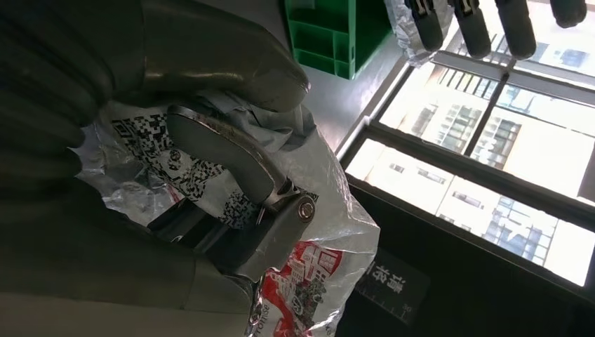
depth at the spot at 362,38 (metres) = 0.503
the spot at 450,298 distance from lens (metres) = 0.258
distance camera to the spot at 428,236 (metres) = 0.285
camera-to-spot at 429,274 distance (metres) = 0.270
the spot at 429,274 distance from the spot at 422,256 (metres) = 0.016
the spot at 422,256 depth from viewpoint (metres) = 0.278
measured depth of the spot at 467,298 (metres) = 0.255
